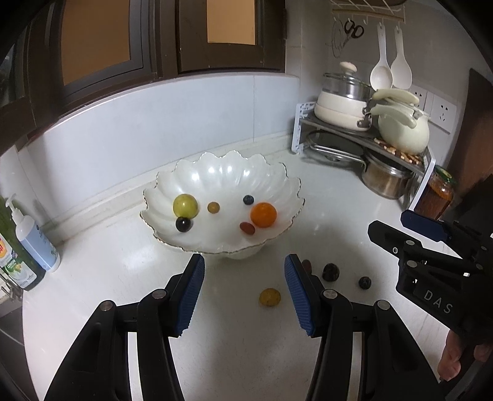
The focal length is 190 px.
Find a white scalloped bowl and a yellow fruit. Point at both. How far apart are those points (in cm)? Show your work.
White scalloped bowl: at (191, 173), depth: about 40.2 cm
Yellow fruit: at (270, 297), depth: about 22.3 cm
Difference across the image: about 24.4 cm
Depth difference = 40.2 - 22.3 = 17.9 cm
Total distance = sqrt(difference across the image^2 + depth difference^2) = sqrt(24.4^2 + 17.9^2) = 30.3 cm
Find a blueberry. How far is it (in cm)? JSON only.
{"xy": [248, 200], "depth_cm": 36.9}
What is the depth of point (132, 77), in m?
0.33
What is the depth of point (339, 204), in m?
0.39
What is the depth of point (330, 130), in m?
0.42
